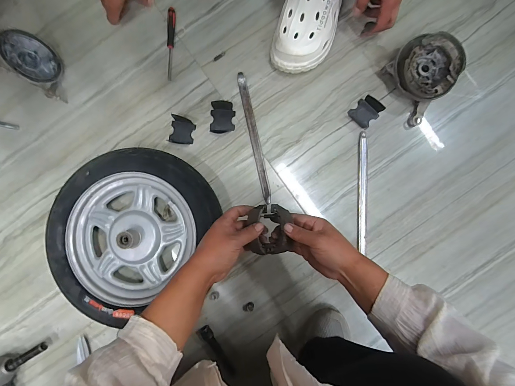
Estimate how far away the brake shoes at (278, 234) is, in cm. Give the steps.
Opposite edges: (264, 204), (264, 255)
Actual span ≈ 8.6 cm
Span in pixels = 255 - 204 = 51 px
Focal length ≈ 260 px
Distance = focal length * actual span / span in pixels = 260 * 8.6 / 51 = 43.8 cm
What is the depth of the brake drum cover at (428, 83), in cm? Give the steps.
Opposite edges: (465, 55), (406, 122)
Actual span ≈ 18.2 cm
Span in pixels = sqrt((465 - 406)^2 + (122 - 55)^2) = 89 px
Distance = focal length * actual span / span in pixels = 260 * 18.2 / 89 = 53.2 cm
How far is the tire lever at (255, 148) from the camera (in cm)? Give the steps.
Opposite edges: (239, 71), (269, 207)
Actual span ≈ 30.5 cm
Span in pixels = sqrt((269 - 239)^2 + (207 - 71)^2) = 139 px
Distance = focal length * actual span / span in pixels = 260 * 30.5 / 139 = 57.1 cm
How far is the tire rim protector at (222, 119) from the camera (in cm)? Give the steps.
Opposite edges: (222, 100), (222, 133)
Actual span ≈ 7.3 cm
Span in pixels = 133 - 100 = 33 px
Distance = focal length * actual span / span in pixels = 260 * 7.3 / 33 = 57.5 cm
